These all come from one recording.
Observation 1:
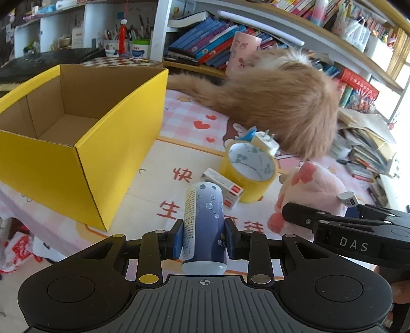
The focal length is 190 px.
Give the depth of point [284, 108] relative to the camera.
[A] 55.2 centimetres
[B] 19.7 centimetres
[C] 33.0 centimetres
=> C
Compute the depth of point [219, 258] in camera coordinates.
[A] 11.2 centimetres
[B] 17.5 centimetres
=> A
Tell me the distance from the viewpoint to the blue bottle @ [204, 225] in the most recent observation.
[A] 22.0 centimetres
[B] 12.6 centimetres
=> B
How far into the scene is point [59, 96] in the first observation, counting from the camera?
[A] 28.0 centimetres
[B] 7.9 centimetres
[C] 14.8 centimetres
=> A
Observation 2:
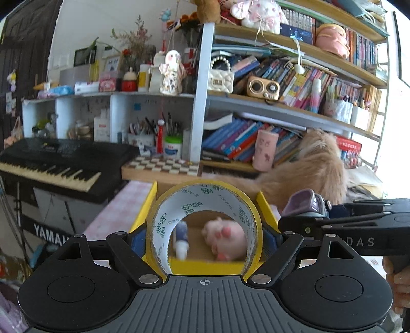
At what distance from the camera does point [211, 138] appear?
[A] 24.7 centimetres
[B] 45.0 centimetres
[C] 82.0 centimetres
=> C
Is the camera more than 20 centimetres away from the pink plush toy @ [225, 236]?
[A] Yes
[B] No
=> A
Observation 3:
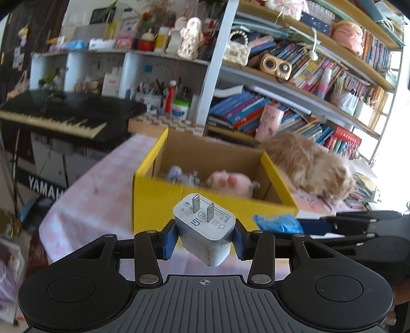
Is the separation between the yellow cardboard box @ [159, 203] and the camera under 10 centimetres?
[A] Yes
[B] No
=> B
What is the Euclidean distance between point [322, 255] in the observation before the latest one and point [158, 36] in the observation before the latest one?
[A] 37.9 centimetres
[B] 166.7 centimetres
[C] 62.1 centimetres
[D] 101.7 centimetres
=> D
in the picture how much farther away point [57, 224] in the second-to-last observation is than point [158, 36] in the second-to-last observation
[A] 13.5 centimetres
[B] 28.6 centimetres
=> B
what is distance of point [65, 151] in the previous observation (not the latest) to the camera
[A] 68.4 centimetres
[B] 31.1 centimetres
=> A
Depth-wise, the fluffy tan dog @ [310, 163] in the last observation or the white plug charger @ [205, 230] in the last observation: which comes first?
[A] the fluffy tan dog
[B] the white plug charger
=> B
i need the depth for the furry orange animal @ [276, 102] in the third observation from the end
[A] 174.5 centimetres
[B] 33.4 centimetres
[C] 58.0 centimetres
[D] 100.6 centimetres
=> B
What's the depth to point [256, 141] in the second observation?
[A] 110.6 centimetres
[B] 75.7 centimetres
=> B
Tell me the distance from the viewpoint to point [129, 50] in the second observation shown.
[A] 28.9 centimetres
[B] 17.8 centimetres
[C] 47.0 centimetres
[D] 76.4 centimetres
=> D
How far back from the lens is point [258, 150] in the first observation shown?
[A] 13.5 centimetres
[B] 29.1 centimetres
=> B
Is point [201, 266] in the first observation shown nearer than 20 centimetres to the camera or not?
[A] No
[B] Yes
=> B
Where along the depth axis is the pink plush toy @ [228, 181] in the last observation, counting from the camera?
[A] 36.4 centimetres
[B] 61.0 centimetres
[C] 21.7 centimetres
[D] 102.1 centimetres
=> A
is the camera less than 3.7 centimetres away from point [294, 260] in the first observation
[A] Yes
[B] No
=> B
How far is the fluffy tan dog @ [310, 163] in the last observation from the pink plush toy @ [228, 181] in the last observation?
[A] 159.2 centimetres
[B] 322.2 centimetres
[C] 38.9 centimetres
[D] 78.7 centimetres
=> C
